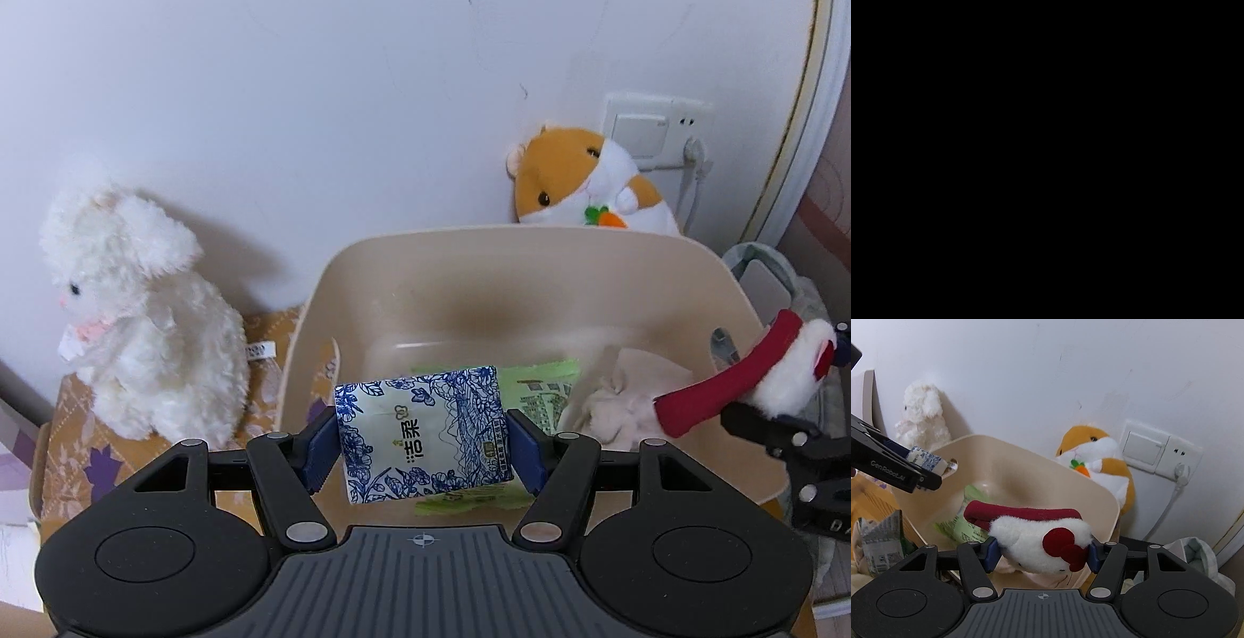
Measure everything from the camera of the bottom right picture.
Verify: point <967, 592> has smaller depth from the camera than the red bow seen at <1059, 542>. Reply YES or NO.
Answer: YES
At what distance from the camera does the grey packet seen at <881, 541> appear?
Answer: about 18.0 centimetres
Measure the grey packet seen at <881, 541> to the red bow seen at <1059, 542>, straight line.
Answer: about 23.4 centimetres
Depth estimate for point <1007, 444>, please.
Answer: about 33.5 centimetres
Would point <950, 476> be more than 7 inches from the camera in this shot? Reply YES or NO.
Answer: YES
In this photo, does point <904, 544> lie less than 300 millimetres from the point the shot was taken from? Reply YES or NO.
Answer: YES
